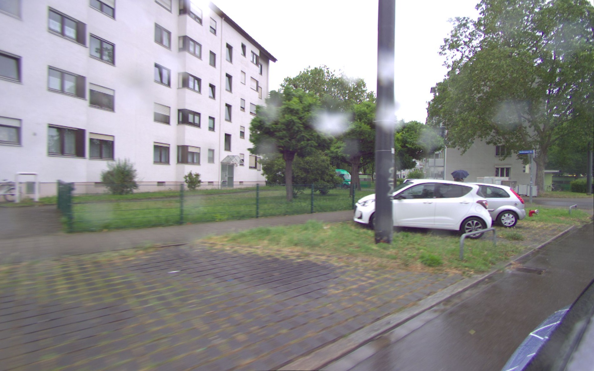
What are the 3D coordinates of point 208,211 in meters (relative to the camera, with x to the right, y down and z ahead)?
(-2.73, 0.92, 9.90)

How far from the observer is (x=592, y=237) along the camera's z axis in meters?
8.57

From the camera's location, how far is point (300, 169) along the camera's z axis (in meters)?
16.4

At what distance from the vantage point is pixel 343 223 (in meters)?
9.02

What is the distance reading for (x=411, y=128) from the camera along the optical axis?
18043 mm

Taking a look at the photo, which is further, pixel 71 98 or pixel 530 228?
pixel 71 98

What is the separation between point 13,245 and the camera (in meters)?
5.52

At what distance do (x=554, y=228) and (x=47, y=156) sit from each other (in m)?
21.1

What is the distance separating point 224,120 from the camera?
28.6 m

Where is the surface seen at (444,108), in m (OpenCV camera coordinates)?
(15.94, -7.46, 32.27)

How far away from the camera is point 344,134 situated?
48.7 ft

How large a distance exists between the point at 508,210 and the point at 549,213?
527cm

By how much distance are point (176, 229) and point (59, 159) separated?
12001mm

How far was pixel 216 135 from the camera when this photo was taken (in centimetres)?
2752

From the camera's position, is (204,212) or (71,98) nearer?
(204,212)

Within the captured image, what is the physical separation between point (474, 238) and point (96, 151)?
20.0 m

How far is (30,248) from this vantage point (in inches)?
213

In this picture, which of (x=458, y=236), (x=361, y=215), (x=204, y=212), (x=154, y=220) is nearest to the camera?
(x=458, y=236)

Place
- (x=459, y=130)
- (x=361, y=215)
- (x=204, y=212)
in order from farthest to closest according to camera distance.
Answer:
(x=459, y=130) → (x=204, y=212) → (x=361, y=215)

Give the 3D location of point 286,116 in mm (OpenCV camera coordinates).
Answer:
(-248, -2359, 11470)

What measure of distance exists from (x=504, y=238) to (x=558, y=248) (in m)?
1.11

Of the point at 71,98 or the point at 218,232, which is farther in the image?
the point at 71,98

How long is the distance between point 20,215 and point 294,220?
27.1 ft
